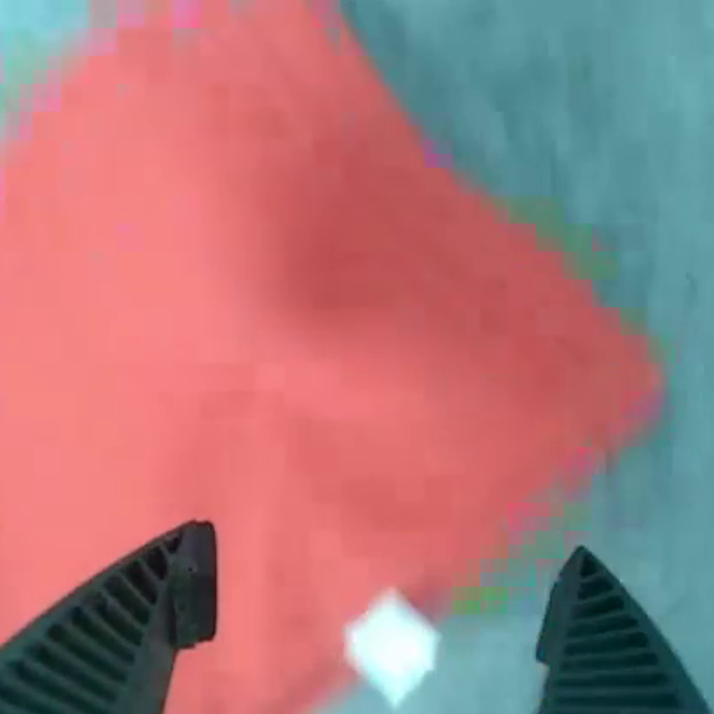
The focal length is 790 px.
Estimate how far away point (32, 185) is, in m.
0.197
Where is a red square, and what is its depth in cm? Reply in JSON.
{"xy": [220, 384], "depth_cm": 19.8}
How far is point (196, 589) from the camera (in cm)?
11.8
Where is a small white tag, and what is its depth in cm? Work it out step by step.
Pixel: (393, 645)
Edge pixels: (362, 616), (423, 677)
Size in the image = √((423 - 362)² + (677 - 616)²) = 86 px
Real size ≈ 2.2 cm
Depth = focal length × real size / size in the image = 790 × 2.2 / 86 = 20.2 cm
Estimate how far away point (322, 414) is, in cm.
19.6
